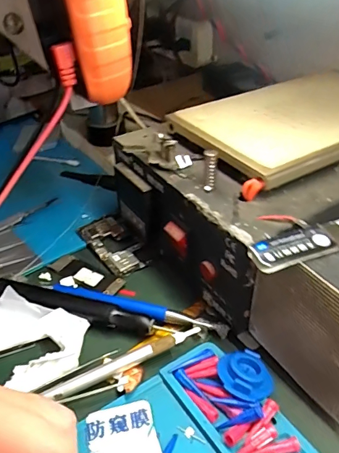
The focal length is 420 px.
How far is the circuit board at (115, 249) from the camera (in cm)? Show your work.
Opposite edges: (93, 221), (136, 270)
Real size ≈ 5.5 cm
Size in pixels = √((136 − 93)² + (270 − 221)²) = 65 px
Distance = focal length × real size ÷ size in pixels = 420 × 5.5 ÷ 65 = 35.5 cm
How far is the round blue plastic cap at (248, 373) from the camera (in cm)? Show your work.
Opposite edges: (218, 376), (271, 376)
Real size ≈ 3.1 cm
Size in pixels = 271 − 218 = 53 px
Distance = focal length × real size ÷ size in pixels = 420 × 3.1 ÷ 53 = 24.6 cm
